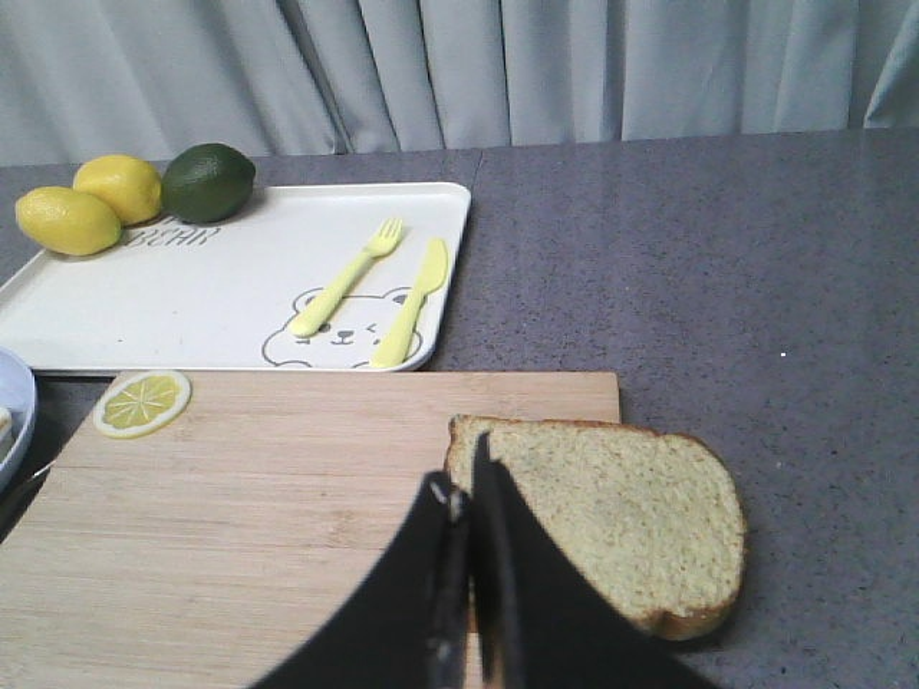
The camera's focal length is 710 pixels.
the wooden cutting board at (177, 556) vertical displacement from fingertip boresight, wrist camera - down 160 millimeters
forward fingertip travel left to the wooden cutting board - 193 millimeters
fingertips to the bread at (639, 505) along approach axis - 183 millimeters
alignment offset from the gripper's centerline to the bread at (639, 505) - right 82 millimeters; down 123 millimeters
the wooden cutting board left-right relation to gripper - left
